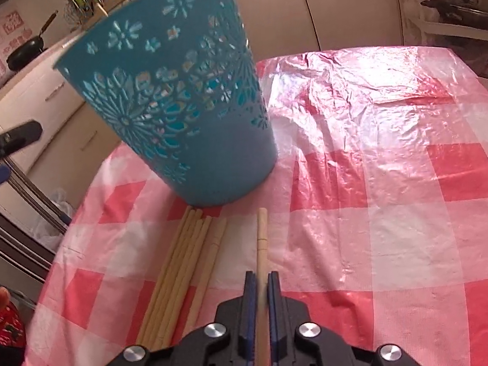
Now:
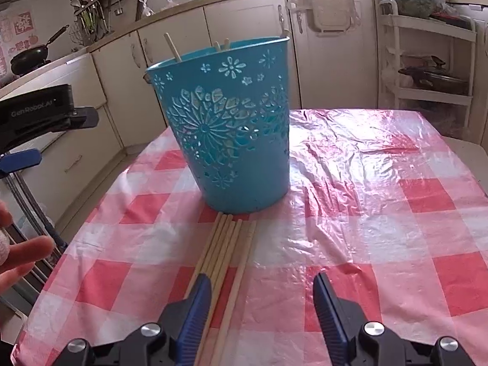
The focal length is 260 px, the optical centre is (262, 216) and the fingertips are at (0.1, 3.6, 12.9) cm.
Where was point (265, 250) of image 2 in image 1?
[232, 263]
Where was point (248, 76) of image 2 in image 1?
[153, 38]
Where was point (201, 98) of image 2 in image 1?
[104, 85]
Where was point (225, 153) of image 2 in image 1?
[161, 144]
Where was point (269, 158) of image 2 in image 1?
[227, 136]
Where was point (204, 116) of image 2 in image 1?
[117, 105]
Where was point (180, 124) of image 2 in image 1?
[104, 119]
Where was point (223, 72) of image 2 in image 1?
[114, 45]
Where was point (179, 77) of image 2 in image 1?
[73, 68]
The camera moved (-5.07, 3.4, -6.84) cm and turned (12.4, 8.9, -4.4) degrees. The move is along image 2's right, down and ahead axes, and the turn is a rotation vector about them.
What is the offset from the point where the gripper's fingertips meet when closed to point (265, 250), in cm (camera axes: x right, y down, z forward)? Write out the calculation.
In image 1: (232, 263)
Lens distortion: small
Corrected for the turn = (232, 263) rotated by (-12.4, -8.9, 4.4) degrees = (180, 323)
Disparity in x = 180 - 265 = -85 px
Pixels from centre = 180 - 262 = -82 px
Depth = (focal length * move right - pixels from centre * move ahead) / disparity = (260 * (-5.07) - (-82) * (-6.84)) / (-85) = (-1318.2 - 560.88) / (-85) = -1879.08 / (-85) = 22.1 cm
Right of the camera = (x - centre x) * depth / focal length = (265 - 262) * 22.1 / 260 = 0.3 cm
Down from the camera = (y - centre y) * depth / focal length = (250 - 216) * 22.1 / 260 = 2.9 cm
From the fingertips = (right, down, depth) - fingertips = (0.3, 2.9, 22.1) - (0.1, 3.6, 12.9) = (0.2, -0.7, 9.2) cm
Between the fingers? no
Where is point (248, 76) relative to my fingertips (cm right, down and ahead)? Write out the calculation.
In image 1: (153, 38)
Lens distortion: too large to triangulate
Depth by eye ≈ 16.8 cm
Right of the camera ≈ -1.0 cm
Down from the camera ≈ -10.1 cm
From the fingertips = (right, down, depth) - fingertips = (-1.0, -10.1, 16.8) - (0.1, 3.6, 12.9) = (-1.1, -13.7, 3.9) cm
Between the fingers? no
